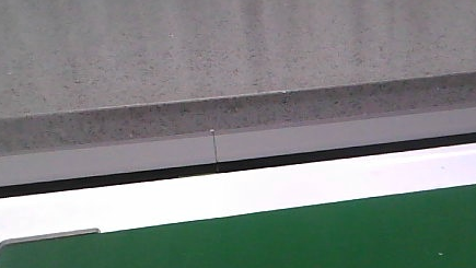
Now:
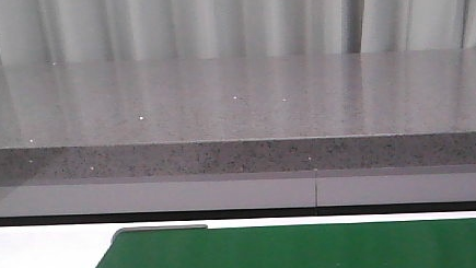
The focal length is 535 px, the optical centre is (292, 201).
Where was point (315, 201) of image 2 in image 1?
[216, 157]
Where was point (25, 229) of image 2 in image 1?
out of view
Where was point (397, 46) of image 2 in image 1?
out of view
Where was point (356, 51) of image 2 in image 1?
out of view
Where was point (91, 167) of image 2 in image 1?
out of view
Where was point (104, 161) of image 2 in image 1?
out of view
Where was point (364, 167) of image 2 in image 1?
[262, 124]
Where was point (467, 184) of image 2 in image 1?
[364, 131]
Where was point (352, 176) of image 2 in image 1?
[251, 132]
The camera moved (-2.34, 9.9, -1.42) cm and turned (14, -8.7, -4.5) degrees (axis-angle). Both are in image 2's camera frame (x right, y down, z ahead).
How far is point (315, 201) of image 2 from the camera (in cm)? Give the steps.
In image 1: (216, 157)
Lens distortion: small
Corrected for the turn = (216, 157) rotated by (-14, 8.7, 4.5) degrees = (296, 286)
Parallax in y = 286 - 201 = 85 px
Pixels from centre = 286 - 201 = 85 px
Depth = (focal length * move down - pixels from centre * move ahead) / parallax = (535 * 9.9 - 85 * (-1.42)) / 85 = (5296.5 - (-120.7)) / 85 = 5417.2 / 85 = 63.7 cm
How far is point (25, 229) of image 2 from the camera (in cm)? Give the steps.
In image 1: out of view, so can't triangulate
Depth ~ 62.8 cm
